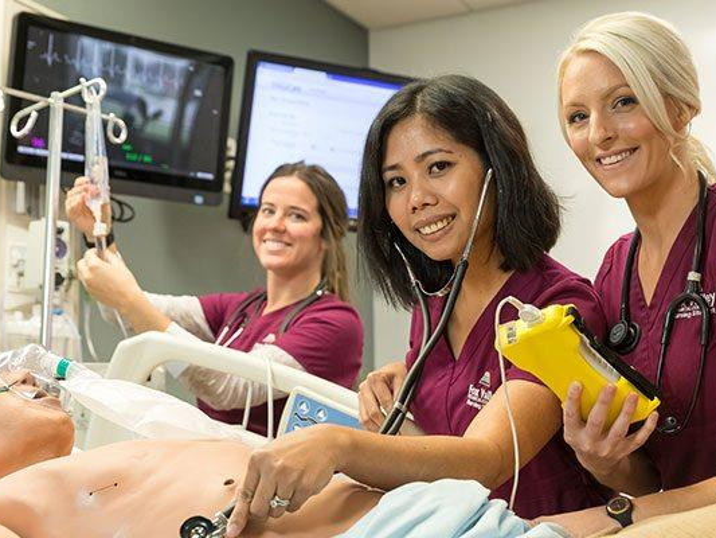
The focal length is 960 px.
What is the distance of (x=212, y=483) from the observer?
1.37 metres

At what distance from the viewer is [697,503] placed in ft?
4.26

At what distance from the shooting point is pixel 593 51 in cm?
154

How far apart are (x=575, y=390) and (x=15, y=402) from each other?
94 centimetres

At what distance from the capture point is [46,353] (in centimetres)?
194

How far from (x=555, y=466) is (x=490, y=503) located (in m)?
0.47

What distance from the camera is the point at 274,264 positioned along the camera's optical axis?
8.91ft

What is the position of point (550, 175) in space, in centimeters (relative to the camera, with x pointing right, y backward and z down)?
(84, -419, -41)

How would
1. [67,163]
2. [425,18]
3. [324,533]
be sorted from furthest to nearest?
[425,18]
[67,163]
[324,533]

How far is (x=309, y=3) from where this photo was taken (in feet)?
13.7

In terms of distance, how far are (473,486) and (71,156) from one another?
2.02 m

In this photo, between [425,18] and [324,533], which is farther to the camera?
[425,18]

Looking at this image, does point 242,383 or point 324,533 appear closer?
point 324,533

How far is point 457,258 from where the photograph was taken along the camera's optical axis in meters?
1.69

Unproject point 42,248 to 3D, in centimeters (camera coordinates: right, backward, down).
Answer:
(-91, -277, -6)

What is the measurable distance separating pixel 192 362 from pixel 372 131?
2.20 feet

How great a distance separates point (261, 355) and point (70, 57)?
1121 millimetres

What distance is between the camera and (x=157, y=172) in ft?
10.1

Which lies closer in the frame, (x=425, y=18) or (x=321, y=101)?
(x=321, y=101)

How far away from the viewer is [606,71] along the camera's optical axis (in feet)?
4.96

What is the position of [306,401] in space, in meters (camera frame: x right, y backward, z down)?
(-0.10, -1.91, 0.26)

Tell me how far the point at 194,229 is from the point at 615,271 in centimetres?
219

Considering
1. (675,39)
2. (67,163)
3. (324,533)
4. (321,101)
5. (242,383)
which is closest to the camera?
(324,533)
